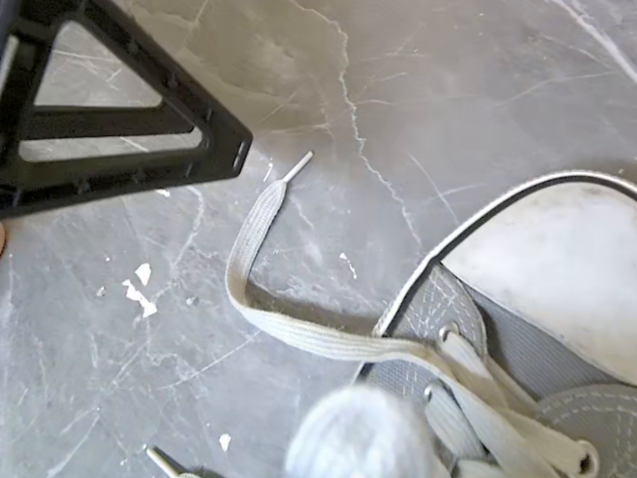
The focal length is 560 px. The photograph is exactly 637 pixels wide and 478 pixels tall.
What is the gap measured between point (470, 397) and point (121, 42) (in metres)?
0.126

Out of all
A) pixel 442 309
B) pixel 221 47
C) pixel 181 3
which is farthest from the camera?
pixel 181 3

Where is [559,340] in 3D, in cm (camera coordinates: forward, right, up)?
(15.6, 6.6, -2.5)

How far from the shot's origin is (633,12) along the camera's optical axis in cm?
23.2

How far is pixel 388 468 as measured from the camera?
0.271 feet

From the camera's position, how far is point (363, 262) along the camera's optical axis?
231 millimetres

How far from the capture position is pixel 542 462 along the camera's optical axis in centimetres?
14.2

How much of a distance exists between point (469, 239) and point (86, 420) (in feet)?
0.557

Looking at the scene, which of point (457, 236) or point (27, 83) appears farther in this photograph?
point (457, 236)

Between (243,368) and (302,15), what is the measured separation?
0.172 meters

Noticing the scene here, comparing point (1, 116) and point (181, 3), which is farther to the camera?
point (181, 3)

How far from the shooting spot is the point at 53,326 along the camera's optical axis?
26.9 centimetres

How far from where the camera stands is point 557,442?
145 millimetres

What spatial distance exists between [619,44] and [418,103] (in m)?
0.089

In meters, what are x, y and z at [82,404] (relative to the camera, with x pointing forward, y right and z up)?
(0.249, -0.097, -0.061)

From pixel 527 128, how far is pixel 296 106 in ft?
0.356

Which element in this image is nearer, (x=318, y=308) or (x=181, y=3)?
(x=318, y=308)

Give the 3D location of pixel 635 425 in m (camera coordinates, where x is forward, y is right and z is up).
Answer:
(0.147, 0.080, -0.043)

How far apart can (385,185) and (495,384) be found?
10.2 centimetres

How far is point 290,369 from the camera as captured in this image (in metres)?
0.225

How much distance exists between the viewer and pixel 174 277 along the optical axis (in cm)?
25.7

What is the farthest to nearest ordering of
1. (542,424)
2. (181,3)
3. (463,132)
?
(181,3), (463,132), (542,424)

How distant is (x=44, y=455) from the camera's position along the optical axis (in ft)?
0.808
